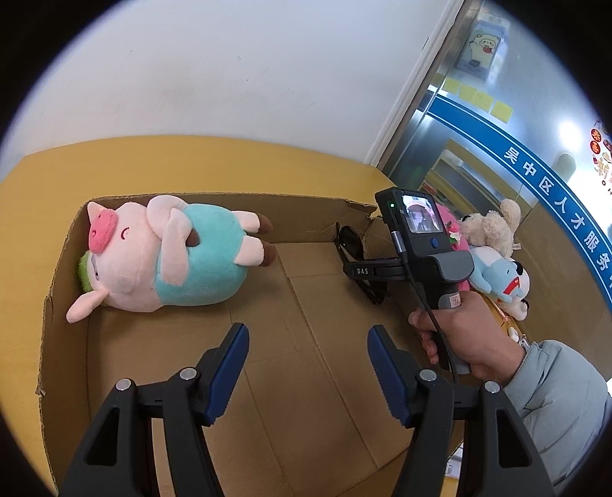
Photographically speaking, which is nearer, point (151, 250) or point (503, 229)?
point (151, 250)

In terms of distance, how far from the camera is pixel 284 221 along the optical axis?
0.338 m

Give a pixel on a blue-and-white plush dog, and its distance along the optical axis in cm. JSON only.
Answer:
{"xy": [505, 279], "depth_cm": 40.7}

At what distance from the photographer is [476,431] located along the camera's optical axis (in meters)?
0.047

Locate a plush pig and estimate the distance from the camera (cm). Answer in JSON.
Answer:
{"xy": [165, 256], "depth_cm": 16.3}

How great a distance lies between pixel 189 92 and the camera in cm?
45.3

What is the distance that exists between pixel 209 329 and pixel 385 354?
19.4cm

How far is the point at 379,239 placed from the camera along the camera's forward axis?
1.294ft

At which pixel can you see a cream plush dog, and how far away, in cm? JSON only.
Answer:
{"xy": [493, 226], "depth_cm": 44.6}

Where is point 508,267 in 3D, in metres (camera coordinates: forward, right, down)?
(0.418, 0.489, 0.006)

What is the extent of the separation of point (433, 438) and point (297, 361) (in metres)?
0.207

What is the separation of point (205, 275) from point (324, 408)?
0.572 ft

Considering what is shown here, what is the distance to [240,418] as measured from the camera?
6.88 inches

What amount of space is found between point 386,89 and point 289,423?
38.37 inches

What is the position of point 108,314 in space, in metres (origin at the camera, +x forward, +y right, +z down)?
(0.180, -0.211, 0.052)

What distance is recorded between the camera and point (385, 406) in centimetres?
22.9

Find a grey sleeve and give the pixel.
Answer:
(559, 398)

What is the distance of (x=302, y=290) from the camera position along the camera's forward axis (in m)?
0.309

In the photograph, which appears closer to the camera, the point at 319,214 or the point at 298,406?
the point at 298,406

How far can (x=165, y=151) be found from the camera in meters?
0.446

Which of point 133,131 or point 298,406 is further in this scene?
point 133,131
